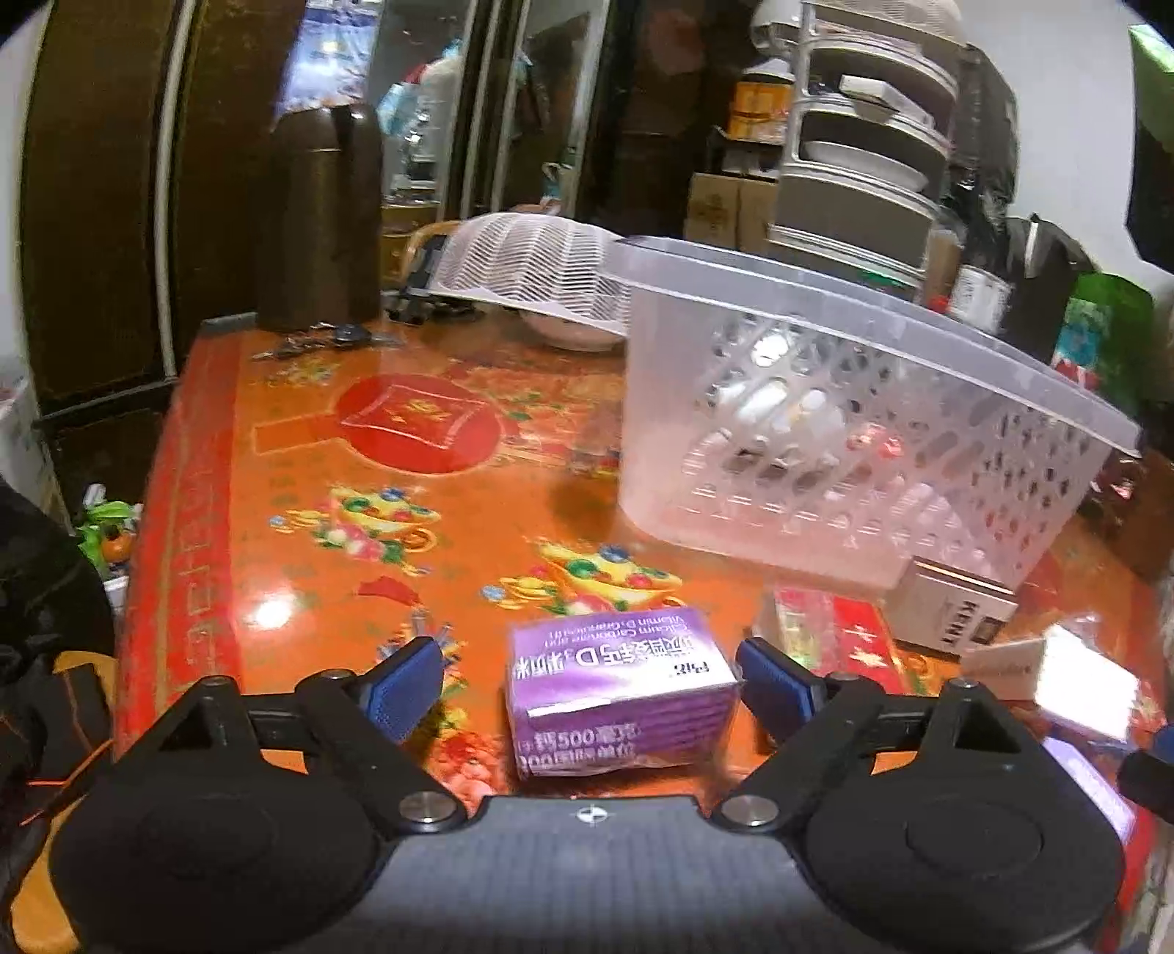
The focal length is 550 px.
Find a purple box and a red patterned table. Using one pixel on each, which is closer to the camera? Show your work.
Purple box: pixel (621, 694), depth ≈ 12.1 cm
Red patterned table: pixel (309, 513), depth ≈ 23.7 cm
Depths: 12.1 < 23.7
Answer: purple box
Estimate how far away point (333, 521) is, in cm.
23.6
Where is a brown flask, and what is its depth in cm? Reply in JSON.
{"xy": [323, 212], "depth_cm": 44.5}
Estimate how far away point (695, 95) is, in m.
1.117
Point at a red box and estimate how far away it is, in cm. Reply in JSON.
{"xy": [822, 632], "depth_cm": 17.3}
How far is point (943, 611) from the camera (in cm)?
19.6
